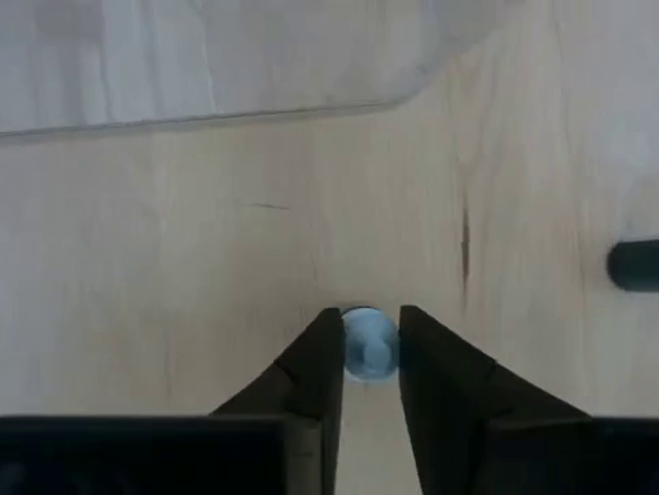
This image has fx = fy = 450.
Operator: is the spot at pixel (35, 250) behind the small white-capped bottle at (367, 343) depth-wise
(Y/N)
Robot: Y.
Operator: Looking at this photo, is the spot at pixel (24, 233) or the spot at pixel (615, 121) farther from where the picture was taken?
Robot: The spot at pixel (615, 121).
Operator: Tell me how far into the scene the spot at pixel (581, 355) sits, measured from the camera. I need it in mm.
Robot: 153 millimetres.
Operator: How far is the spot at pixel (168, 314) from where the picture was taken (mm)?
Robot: 134 millimetres.
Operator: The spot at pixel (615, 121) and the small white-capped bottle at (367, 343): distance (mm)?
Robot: 134 millimetres.
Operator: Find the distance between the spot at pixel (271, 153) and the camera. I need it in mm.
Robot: 143 millimetres.
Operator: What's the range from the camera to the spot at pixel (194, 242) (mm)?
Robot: 137 millimetres.
